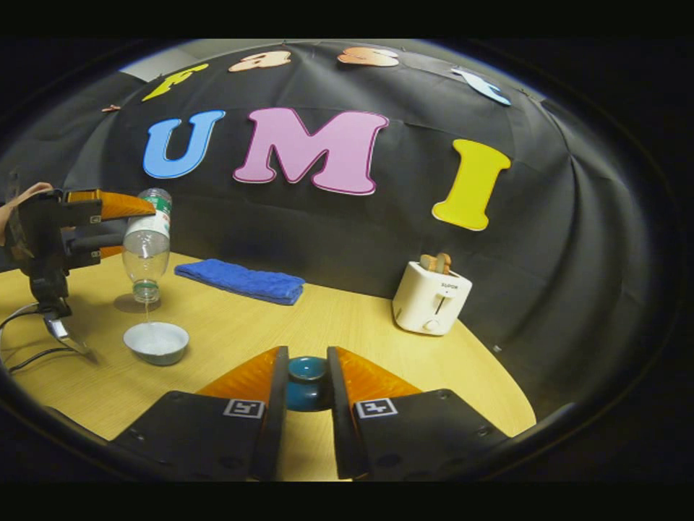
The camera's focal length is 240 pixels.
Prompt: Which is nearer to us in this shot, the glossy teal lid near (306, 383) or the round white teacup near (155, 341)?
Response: The glossy teal lid

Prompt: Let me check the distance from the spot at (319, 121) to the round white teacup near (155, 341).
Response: Approx. 674 millimeters

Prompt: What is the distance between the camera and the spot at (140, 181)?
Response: Approx. 571 millimeters

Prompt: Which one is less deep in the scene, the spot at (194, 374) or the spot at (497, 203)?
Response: The spot at (194, 374)

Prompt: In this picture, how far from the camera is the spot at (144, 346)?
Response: Approx. 187 millimeters

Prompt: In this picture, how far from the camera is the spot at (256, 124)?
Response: Approx. 532 millimeters

